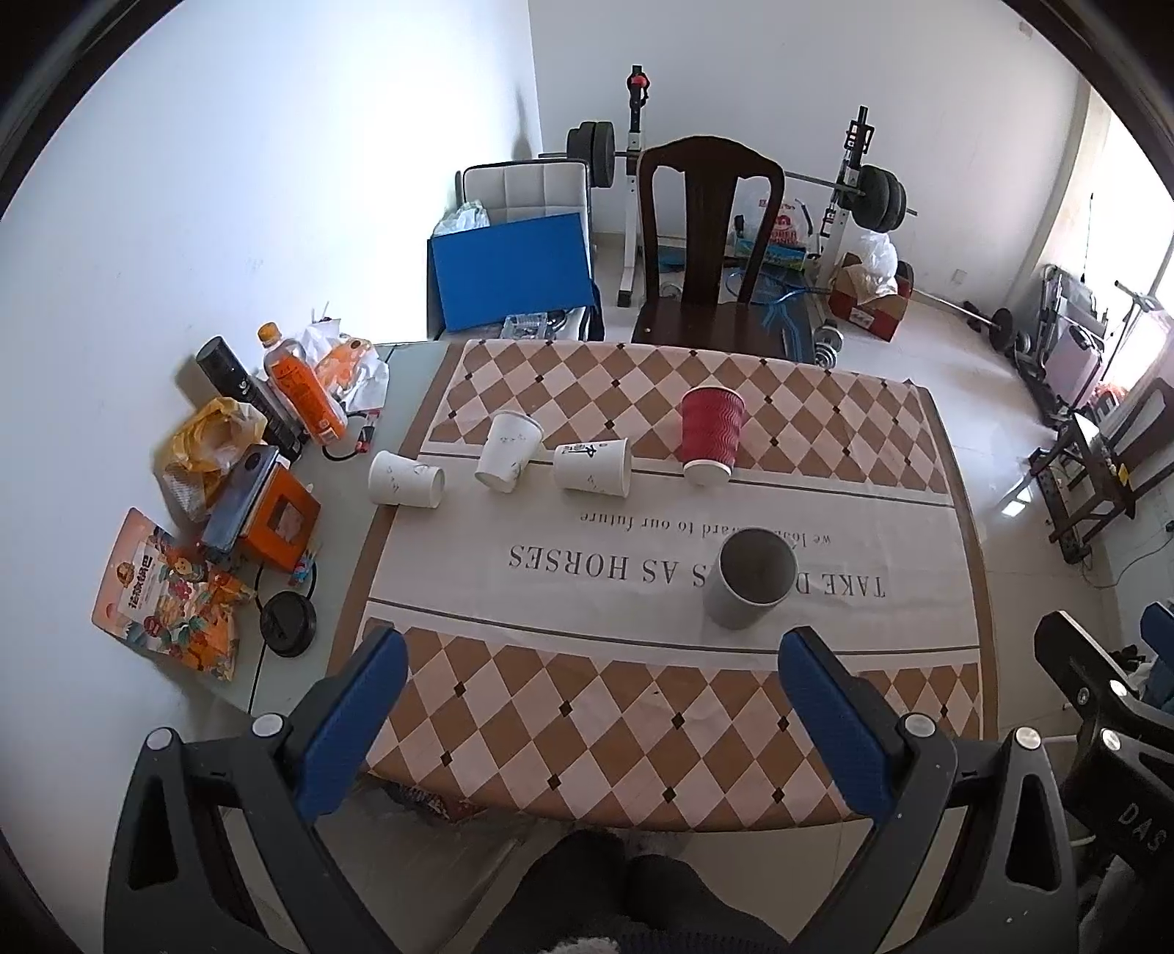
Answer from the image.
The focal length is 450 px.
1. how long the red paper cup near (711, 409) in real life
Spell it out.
thirteen centimetres
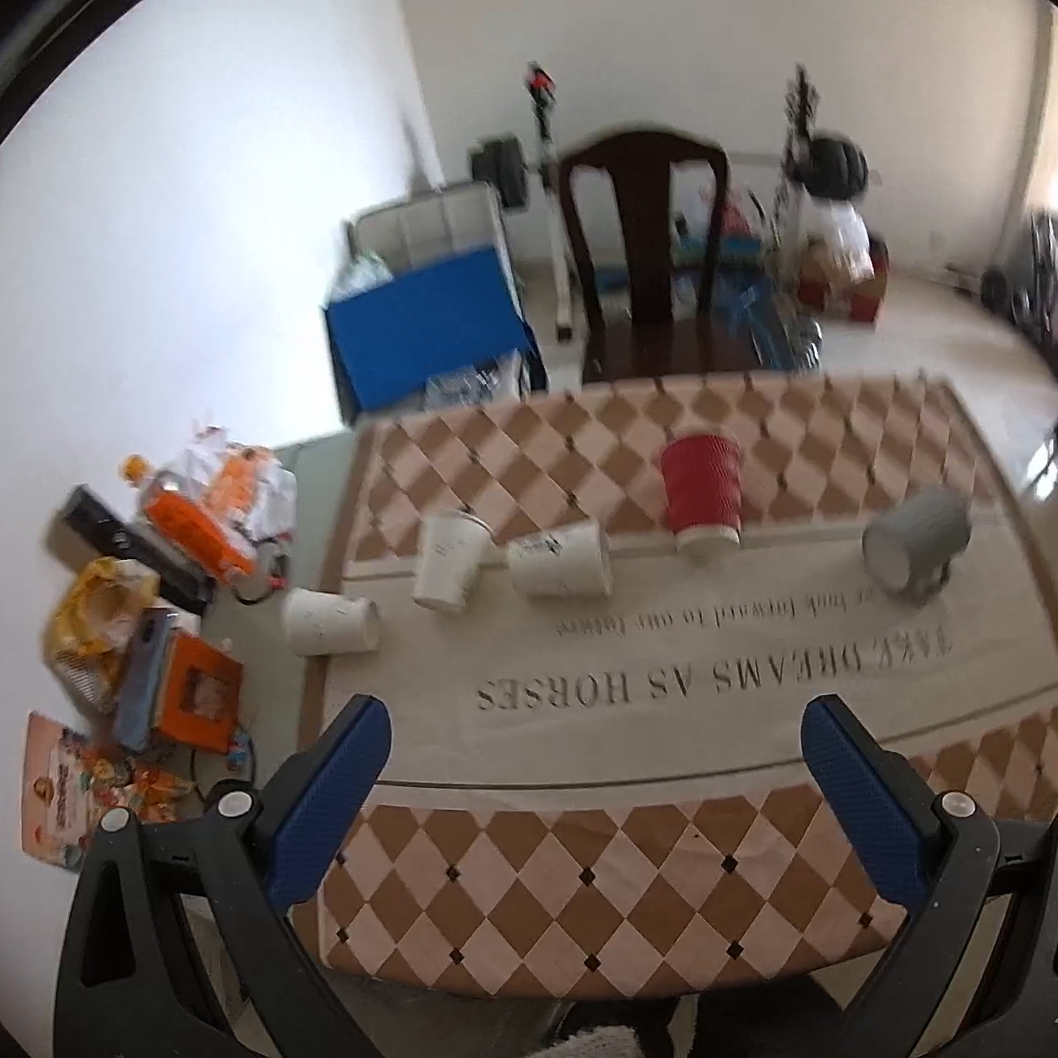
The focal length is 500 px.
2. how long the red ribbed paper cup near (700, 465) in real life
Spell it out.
twelve centimetres
